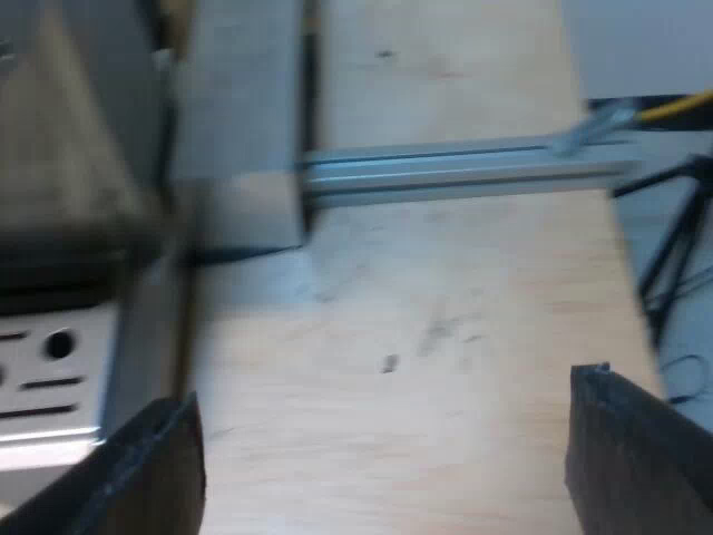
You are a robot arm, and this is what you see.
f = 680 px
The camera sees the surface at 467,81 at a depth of 23 inches.
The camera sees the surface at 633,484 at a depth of 4 inches.
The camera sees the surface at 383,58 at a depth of 23 inches.
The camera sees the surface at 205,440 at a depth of 16 inches.
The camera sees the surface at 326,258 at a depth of 19 inches.
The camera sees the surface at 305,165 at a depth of 19 inches.
